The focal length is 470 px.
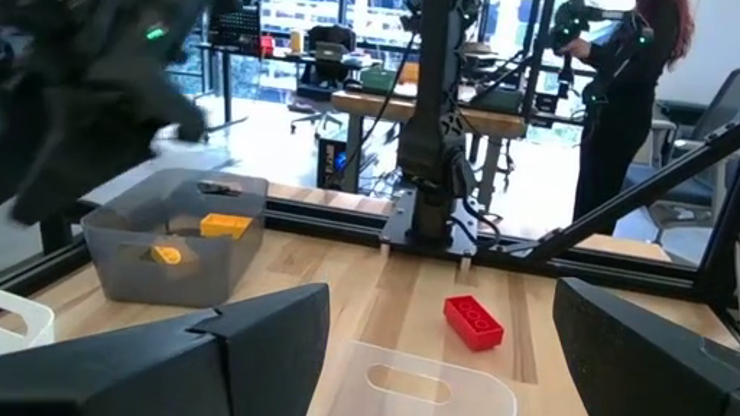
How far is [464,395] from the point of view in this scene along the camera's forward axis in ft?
1.022

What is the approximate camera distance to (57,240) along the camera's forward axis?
58.5 centimetres

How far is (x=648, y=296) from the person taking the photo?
22.50 inches

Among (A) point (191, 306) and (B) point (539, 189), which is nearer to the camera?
(A) point (191, 306)

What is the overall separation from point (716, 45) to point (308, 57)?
2.978 metres

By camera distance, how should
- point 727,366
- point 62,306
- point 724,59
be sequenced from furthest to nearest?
point 724,59
point 62,306
point 727,366

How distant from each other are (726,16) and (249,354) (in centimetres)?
418.0

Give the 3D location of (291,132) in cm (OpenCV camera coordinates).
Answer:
(-67.8, -65.7, 413.5)

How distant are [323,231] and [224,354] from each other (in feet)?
1.951

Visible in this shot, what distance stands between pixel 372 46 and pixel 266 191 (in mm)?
3604

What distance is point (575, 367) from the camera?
0.302ft

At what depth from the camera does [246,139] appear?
3.972 m

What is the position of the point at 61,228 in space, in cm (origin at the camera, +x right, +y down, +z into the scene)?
(-37.4, 2.6, 58.6)

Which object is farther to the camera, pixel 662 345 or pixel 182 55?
pixel 182 55

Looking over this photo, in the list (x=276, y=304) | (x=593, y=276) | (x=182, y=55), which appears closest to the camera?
(x=276, y=304)

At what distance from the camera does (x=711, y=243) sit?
0.554 m

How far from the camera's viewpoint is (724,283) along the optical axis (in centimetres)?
54.8

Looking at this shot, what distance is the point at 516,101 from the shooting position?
207.0 cm

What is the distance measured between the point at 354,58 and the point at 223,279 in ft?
10.898

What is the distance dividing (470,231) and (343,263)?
0.599 feet

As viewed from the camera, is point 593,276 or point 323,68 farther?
point 323,68

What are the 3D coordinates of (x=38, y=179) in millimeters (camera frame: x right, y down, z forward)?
(-179, -15, 262)

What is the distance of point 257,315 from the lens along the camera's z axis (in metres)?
0.077
